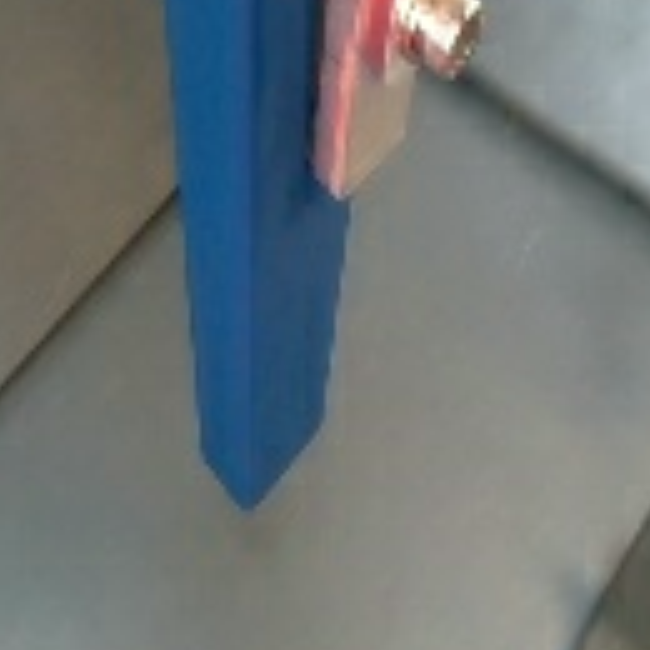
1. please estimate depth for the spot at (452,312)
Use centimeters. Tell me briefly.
Its depth is about 33.7 cm.
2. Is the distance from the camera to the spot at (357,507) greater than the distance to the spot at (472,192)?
No
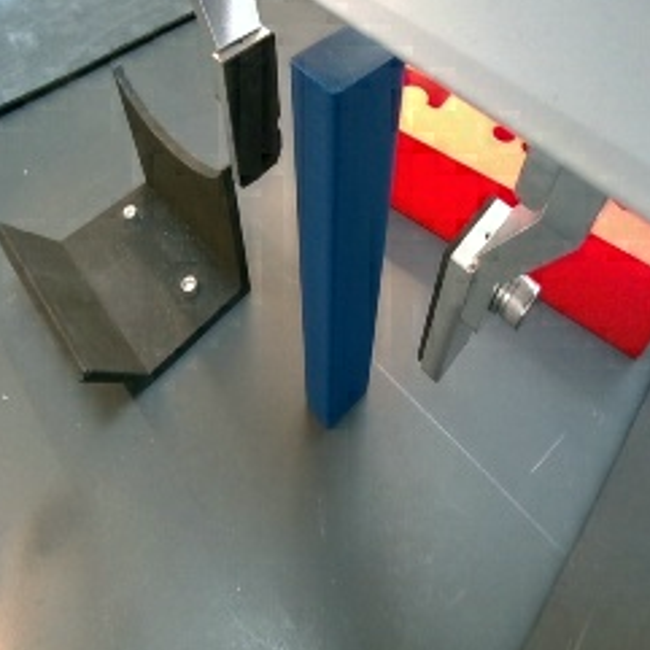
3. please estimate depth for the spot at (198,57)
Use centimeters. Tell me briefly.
Its depth is about 42.3 cm.
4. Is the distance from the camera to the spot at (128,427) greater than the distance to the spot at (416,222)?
No
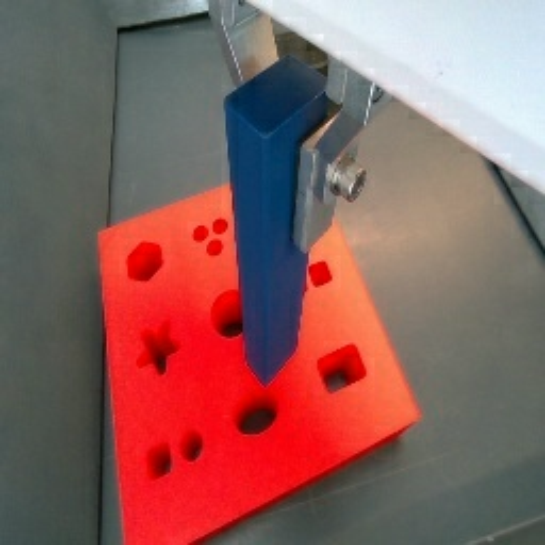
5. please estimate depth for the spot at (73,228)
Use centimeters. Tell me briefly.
Its depth is about 35.3 cm.
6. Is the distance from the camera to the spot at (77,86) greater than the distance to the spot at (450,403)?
Yes
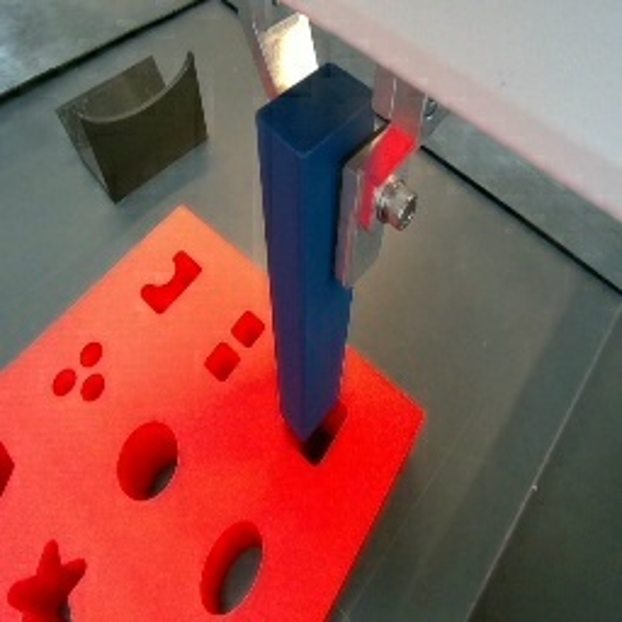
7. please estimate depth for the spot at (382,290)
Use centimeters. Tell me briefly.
Its depth is about 33.8 cm.
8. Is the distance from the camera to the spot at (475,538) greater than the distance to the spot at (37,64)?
No
